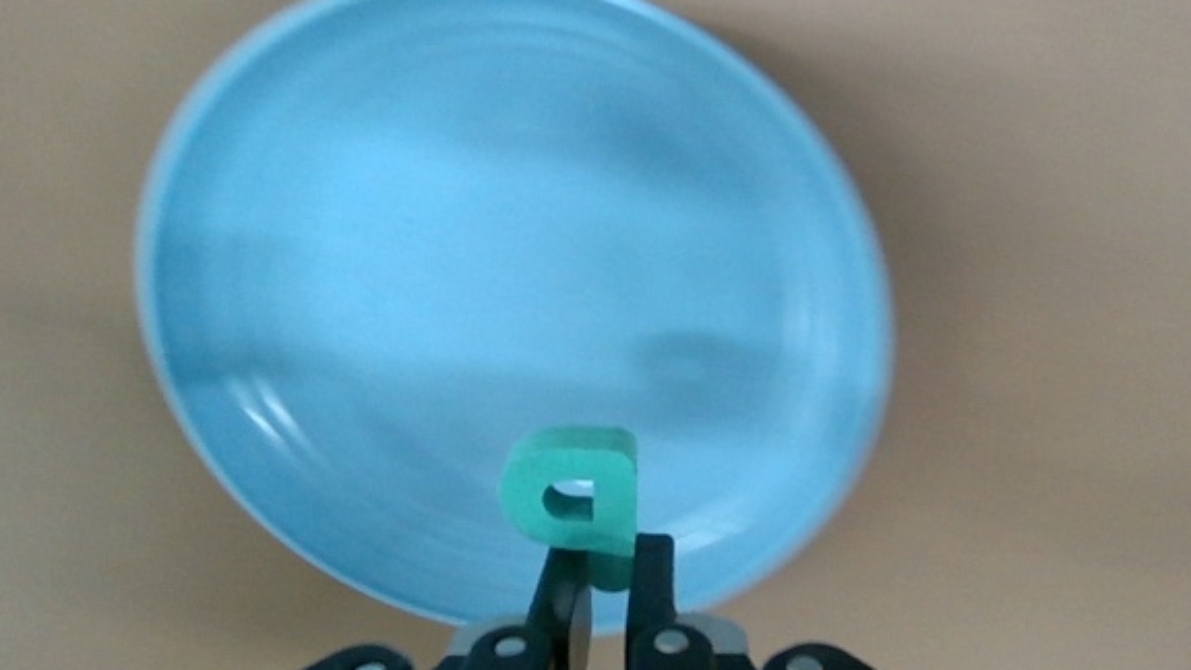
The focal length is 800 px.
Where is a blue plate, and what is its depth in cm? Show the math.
Position in the image: (304, 145)
Edges: (141, 317), (881, 266)
Apparent size = √((881 - 141)² + (317 - 266)²) = 742 px
True size ≈ 19.5 cm
Depth = focal length · true size / apparent size = 800 · 19.5 / 742 = 21.0 cm
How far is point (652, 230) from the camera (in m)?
0.221
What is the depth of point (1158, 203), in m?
0.218
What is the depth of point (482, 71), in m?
0.205
